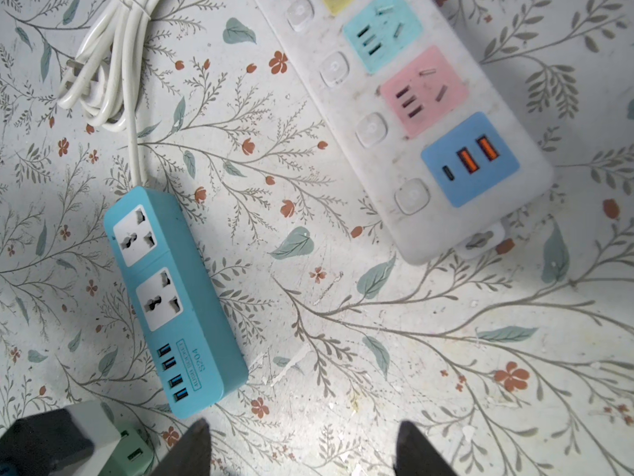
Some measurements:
| closer: the plug at (425, 92) or the blue power strip at (202, 369) | plug |
| length estimate for the blue power strip at (202, 369) (cm) | 15.7 |
| the blue power strip at (202, 369) est. width (cm) | 5.8 |
